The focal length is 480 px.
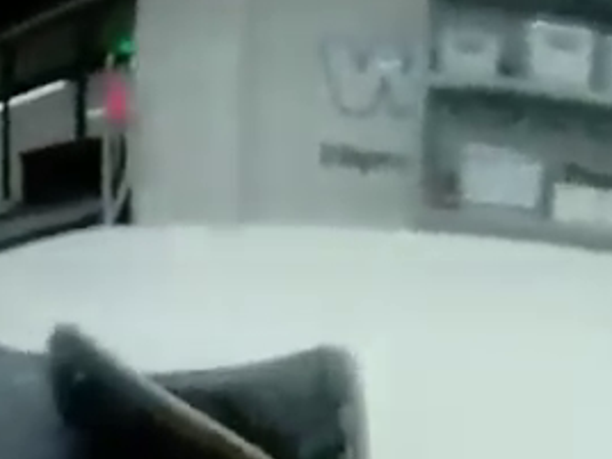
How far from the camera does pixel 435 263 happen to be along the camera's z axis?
575mm

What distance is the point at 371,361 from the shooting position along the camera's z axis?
279 millimetres

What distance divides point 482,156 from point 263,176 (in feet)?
3.924

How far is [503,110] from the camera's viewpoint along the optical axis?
230.8cm

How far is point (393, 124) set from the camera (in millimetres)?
2491

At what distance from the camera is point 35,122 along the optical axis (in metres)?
3.723

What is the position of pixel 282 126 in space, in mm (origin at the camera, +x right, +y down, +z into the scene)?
(-135, -573, 2643)

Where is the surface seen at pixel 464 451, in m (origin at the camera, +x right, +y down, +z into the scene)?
(0.067, 0.092, 0.181)

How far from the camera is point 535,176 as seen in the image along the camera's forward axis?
197.7 centimetres

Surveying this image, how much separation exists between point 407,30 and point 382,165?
761 mm

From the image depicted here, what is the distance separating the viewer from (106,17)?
3397 mm

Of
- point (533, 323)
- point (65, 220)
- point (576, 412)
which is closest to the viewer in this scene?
point (576, 412)

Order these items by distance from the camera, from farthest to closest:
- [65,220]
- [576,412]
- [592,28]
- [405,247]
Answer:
[65,220], [592,28], [405,247], [576,412]

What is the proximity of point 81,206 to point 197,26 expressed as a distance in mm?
1176

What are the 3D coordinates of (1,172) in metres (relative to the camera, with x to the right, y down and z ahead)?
(-2.820, -0.710, 3.889)

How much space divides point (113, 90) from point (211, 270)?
7.885 feet

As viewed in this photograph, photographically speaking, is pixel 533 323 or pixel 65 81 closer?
pixel 533 323

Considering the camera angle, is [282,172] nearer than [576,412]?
No

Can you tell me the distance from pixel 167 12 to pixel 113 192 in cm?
108.6

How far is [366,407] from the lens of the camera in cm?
22.4

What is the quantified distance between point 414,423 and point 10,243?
2.409 m

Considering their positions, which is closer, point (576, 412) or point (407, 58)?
point (576, 412)

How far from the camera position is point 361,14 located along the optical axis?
2.465 m
